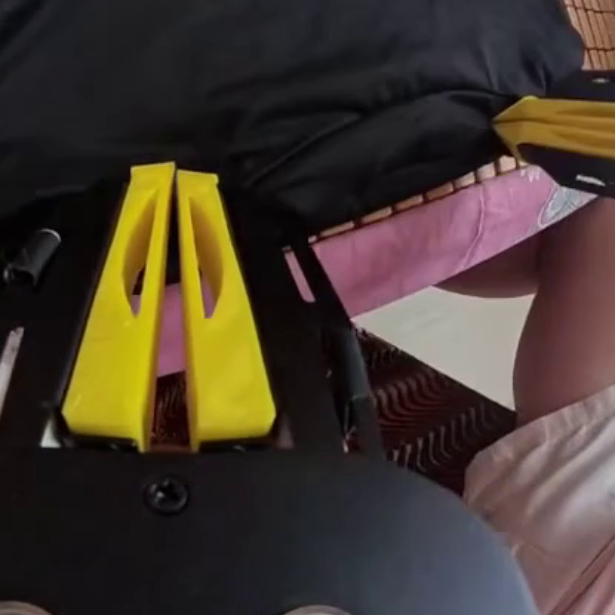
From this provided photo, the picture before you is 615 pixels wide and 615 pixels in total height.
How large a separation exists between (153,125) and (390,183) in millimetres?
151

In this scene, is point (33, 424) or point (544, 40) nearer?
point (33, 424)

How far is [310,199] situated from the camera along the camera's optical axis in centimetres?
23.7

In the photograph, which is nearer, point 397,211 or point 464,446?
point 397,211

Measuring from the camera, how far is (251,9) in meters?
0.194

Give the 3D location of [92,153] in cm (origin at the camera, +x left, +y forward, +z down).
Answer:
(10.5, 17.6, -7.3)

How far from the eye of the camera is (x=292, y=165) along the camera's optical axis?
229 mm

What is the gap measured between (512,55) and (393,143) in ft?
0.522

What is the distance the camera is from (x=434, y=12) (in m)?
0.250

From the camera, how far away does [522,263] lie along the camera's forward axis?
1.843 ft

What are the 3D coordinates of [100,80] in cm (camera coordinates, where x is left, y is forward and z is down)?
(10.0, 16.5, -10.9)

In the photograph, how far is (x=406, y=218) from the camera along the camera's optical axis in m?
0.278

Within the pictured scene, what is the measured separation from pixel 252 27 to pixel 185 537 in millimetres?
237

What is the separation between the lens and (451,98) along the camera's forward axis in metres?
0.270

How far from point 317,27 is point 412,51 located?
75 mm

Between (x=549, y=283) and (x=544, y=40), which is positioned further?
(x=549, y=283)

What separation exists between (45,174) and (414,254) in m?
0.244

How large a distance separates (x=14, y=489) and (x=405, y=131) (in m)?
0.272

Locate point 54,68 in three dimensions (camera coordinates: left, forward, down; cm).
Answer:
(12.1, 15.1, -11.1)

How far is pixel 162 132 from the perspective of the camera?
0.190 m

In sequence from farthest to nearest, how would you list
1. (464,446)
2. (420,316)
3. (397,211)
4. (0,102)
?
(420,316) → (464,446) → (397,211) → (0,102)

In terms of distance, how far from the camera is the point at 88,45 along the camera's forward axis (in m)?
0.156

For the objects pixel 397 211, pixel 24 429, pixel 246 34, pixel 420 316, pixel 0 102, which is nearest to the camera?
pixel 24 429
